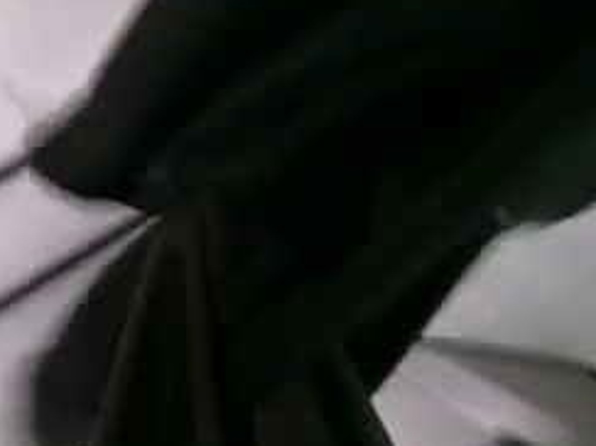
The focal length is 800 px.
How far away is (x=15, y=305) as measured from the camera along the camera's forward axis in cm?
86.8

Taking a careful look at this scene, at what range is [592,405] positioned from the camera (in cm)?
67.7

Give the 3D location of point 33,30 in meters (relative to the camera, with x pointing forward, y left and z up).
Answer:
(1.018, 0.350, 0.256)

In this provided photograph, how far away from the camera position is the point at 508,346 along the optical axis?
0.957 metres

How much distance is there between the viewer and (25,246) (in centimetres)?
90.2

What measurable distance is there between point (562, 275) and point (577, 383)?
1.065 feet

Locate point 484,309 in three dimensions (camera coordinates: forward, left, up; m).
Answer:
(0.967, -0.207, -0.102)

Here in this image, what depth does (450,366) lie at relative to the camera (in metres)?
0.667

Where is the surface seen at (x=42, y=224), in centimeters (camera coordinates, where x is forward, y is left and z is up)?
(91.6, 30.5, -0.1)

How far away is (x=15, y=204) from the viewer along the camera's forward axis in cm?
92.0

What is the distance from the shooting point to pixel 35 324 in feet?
2.846

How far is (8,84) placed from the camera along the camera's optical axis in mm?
984

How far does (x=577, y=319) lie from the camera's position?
979 millimetres
